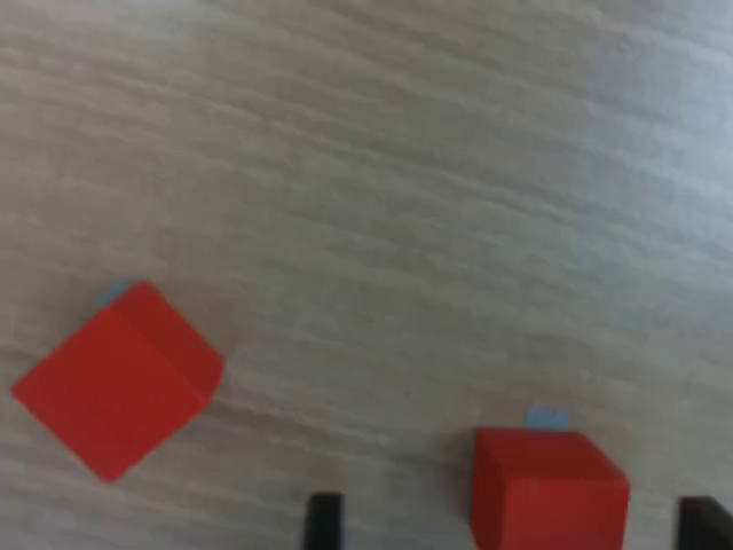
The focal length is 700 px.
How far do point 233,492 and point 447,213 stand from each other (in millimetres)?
79

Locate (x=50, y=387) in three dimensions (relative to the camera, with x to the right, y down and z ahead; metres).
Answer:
(-0.056, 0.020, 0.127)

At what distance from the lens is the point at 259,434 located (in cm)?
15.8

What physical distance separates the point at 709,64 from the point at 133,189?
126mm

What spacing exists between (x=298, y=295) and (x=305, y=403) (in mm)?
25

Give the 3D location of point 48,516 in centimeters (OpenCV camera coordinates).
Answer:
(-7.0, 5.3, 15.7)

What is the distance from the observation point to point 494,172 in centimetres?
15.2

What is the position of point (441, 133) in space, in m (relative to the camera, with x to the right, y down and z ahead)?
(0.016, -0.031, 0.150)

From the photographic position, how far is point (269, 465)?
159 mm

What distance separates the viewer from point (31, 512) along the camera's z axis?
15.6 cm

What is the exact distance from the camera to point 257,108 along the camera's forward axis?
146mm

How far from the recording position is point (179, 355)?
0.134 meters

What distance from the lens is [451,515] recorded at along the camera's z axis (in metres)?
0.165

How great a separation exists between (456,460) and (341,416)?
29mm

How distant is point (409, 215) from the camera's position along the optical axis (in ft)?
0.500

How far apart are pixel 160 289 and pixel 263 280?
22mm

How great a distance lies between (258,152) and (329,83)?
21 millimetres

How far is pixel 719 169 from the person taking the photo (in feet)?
0.514
